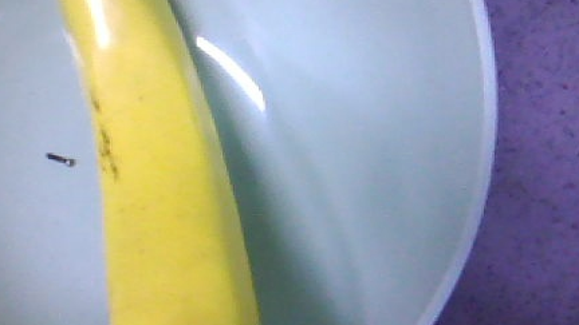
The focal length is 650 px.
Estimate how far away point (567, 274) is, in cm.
27.7
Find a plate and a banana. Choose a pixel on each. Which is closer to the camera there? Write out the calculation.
Plate: pixel (341, 42), depth ≈ 21.0 cm
Banana: pixel (180, 288), depth ≈ 15.9 cm
Depths: 15.9 < 21.0
Closer: banana
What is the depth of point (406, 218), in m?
0.183
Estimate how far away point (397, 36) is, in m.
0.189
